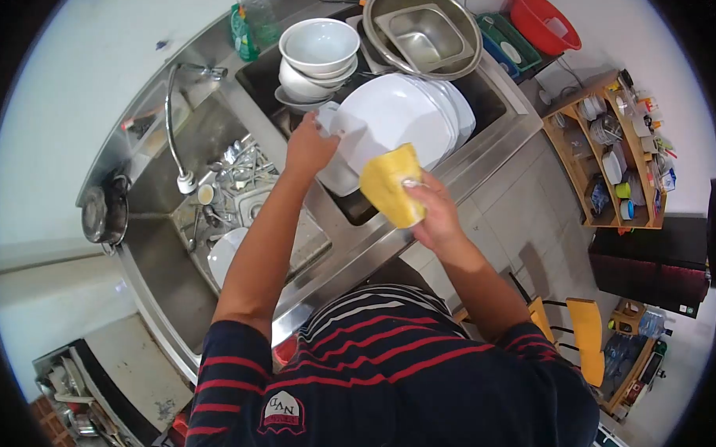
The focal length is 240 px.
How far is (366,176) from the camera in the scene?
1.084 ft

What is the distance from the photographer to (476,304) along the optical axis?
1.093 feet

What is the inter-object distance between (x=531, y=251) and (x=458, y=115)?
138.9 centimetres

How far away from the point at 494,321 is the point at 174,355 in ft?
2.479

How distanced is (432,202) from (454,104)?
1.343 feet

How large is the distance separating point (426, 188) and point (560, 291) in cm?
206.8

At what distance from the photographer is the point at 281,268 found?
0.342m

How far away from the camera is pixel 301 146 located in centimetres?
35.6

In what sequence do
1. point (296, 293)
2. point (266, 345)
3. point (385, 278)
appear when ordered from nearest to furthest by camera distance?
1. point (266, 345)
2. point (296, 293)
3. point (385, 278)

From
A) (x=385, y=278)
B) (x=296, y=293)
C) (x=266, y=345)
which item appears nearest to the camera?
(x=266, y=345)

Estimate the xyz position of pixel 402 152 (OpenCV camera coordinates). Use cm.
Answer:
(5.3, -8.7, 28.3)

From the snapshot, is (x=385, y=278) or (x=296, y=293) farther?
(x=385, y=278)

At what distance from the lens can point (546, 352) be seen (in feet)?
0.637

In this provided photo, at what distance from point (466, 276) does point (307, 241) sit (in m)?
0.528

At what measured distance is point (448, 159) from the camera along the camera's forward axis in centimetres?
47.4

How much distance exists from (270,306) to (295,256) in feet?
1.438

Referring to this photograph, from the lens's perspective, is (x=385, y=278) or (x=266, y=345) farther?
(x=385, y=278)

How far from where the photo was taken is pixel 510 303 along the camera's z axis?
31.5 centimetres

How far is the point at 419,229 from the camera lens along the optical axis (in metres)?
0.342

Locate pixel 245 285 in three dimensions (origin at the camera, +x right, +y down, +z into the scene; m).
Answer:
(-0.154, 0.083, 0.299)

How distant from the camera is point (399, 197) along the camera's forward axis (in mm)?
306

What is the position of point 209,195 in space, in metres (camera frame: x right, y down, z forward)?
(-0.521, -0.101, 0.730)
